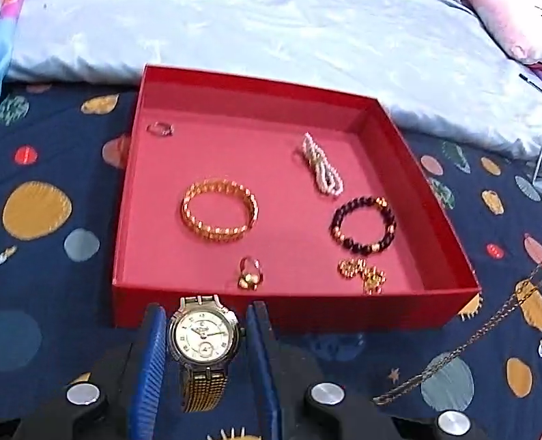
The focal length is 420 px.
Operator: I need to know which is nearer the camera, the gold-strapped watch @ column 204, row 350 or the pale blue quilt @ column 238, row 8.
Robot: gold-strapped watch
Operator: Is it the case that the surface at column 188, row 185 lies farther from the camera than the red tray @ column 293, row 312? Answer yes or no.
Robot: yes
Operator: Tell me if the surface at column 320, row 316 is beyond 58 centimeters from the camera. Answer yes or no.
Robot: no
